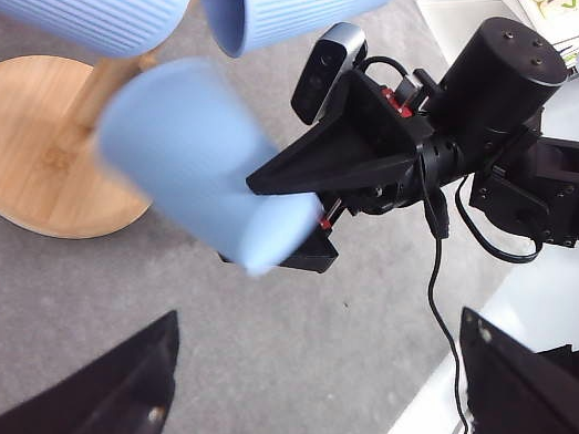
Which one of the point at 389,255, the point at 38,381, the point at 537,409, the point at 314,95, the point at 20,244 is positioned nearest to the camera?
the point at 537,409

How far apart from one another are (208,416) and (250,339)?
2.87 inches

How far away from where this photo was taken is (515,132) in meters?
0.276

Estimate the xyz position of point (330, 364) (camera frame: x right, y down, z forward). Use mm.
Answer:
(40, 145, 496)

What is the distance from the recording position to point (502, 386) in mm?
97

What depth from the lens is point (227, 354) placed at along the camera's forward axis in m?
0.432

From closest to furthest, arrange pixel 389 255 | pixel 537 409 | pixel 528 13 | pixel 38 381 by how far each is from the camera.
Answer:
1. pixel 537 409
2. pixel 38 381
3. pixel 389 255
4. pixel 528 13

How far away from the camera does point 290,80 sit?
23.99 inches

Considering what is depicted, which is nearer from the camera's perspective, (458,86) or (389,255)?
(458,86)

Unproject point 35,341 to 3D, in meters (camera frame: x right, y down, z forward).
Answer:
(-0.169, 0.083, 0.352)

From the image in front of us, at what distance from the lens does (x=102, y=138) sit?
0.266 meters

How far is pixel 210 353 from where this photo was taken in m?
0.424

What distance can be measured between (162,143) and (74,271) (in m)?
0.176

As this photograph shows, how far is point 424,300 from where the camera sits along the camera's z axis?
24.44 inches

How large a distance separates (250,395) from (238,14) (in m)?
0.301

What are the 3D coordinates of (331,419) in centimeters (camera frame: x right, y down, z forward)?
(4.0, 18.9, 47.5)

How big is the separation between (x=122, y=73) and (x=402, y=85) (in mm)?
168

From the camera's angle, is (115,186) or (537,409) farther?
(115,186)

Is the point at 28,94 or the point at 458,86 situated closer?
the point at 458,86

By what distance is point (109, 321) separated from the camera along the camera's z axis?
385 mm

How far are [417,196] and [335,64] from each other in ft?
0.294

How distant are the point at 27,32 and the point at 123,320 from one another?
0.814 feet

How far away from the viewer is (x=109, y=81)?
1.045ft
